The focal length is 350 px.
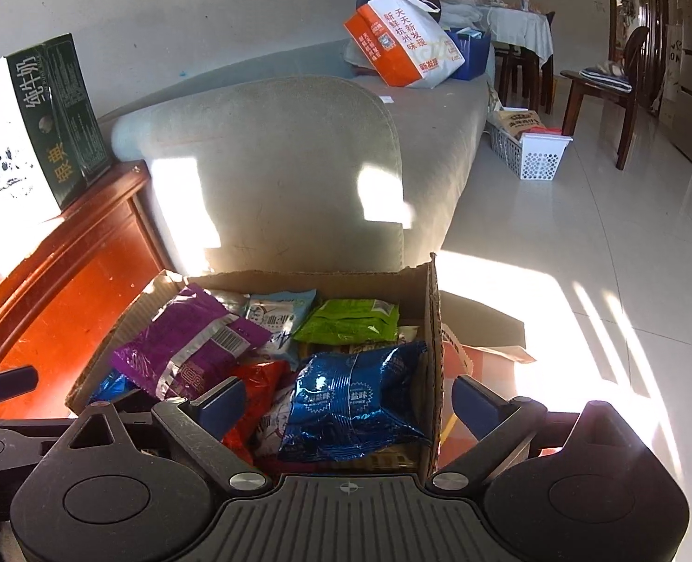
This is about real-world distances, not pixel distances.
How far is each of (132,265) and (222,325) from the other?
204 mm

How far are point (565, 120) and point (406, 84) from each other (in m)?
0.99

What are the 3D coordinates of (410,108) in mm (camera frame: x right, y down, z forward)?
(163, -444, 800)

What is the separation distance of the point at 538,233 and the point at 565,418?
1.04 m

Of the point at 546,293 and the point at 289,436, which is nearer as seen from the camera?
the point at 289,436

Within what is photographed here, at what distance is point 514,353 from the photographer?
0.982ft

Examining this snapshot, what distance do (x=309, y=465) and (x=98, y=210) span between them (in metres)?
0.33

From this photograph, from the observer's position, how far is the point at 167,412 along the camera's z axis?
0.08 m

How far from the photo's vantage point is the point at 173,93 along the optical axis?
0.71m

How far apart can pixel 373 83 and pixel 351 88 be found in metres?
1.06

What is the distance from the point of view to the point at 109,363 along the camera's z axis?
25.7 cm

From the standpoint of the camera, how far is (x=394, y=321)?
0.28 m

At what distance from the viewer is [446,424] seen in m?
0.20

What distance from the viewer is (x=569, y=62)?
2807 millimetres

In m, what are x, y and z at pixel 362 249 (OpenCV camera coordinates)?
(0.014, -0.028, 0.311)

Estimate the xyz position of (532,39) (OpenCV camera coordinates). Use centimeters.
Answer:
(110.4, -146.8, 147.0)

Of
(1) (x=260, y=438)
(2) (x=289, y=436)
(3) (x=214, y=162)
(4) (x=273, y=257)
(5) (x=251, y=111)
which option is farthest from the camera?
(4) (x=273, y=257)

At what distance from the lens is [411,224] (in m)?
0.42

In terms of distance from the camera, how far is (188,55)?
721 millimetres

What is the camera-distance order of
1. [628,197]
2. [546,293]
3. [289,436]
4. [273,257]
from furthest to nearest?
[628,197]
[546,293]
[273,257]
[289,436]

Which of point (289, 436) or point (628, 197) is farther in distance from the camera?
point (628, 197)

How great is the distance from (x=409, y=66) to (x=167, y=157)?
0.92m

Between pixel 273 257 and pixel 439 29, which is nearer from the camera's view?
pixel 273 257
